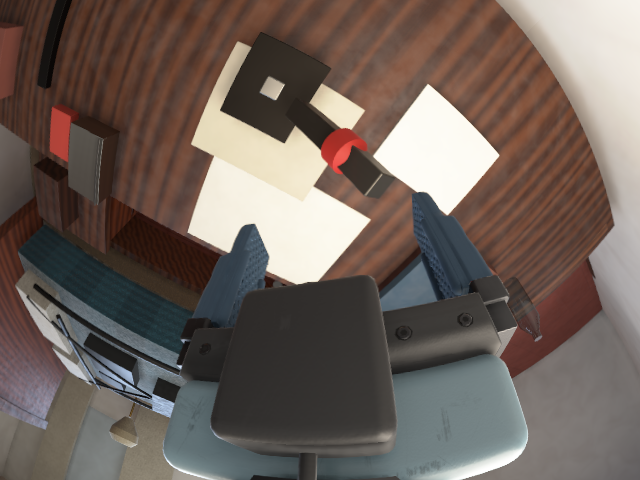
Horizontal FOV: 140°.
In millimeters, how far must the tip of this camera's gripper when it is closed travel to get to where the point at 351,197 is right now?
381

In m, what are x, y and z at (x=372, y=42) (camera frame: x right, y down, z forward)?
(0.088, -0.332, 0.347)

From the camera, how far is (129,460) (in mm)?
1968

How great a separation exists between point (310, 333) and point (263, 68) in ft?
1.280

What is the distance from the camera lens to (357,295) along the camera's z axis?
0.167 ft

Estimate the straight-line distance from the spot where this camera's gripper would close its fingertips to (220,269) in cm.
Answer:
7.2

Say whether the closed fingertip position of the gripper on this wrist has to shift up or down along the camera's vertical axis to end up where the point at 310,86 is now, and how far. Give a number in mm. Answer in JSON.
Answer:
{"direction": "up", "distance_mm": 216}

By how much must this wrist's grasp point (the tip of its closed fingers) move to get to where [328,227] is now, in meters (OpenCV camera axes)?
(0.009, -0.019, 0.410)

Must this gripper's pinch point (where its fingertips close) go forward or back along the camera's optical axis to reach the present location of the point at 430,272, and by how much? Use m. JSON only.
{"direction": "back", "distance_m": 0.037}

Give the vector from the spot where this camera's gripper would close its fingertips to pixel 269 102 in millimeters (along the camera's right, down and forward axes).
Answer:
(-85, -198, 193)

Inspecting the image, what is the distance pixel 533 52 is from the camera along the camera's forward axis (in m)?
0.302

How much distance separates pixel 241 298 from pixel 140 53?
21.56 inches

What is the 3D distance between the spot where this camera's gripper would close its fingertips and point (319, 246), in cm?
44.2

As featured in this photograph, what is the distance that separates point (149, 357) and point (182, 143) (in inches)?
44.65

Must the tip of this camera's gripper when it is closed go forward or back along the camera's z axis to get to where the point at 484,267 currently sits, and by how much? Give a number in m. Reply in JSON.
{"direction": "back", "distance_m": 0.073}

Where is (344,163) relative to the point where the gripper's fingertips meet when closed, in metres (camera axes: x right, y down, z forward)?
(0.014, -0.065, 0.085)

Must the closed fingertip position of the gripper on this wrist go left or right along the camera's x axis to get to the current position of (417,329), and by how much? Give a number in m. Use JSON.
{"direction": "right", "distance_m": 0.017}

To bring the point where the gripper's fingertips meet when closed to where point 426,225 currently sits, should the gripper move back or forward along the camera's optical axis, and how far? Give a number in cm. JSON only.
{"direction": "back", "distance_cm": 4.2}

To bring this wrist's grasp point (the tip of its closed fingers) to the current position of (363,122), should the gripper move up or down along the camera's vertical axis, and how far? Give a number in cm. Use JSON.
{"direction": "up", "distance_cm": 20.4}

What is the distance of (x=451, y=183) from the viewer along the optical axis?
0.484 m
